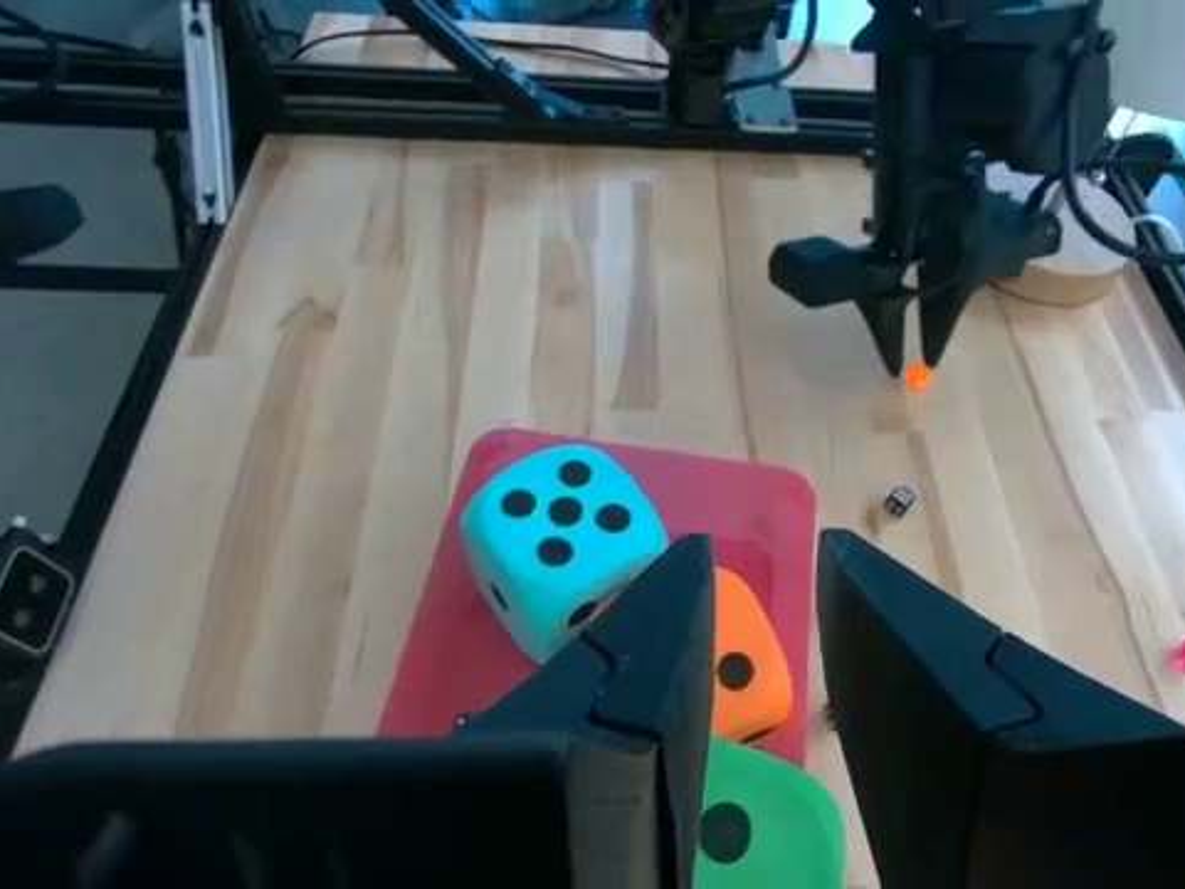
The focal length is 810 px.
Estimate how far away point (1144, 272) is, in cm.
66.3
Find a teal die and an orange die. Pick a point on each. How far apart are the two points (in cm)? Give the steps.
Teal die: pixel (564, 529), depth ≈ 38.4 cm
Orange die: pixel (749, 655), depth ≈ 36.1 cm
Offset across the image ≈ 10.2 cm
Depth offset = 38.4 - 36.1 = 2.3 cm
Distance = √(offset across the image² + depth offset²) = √(10.2² + 2.3²) = 10.5 cm
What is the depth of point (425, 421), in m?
0.51
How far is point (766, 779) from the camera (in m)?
0.26
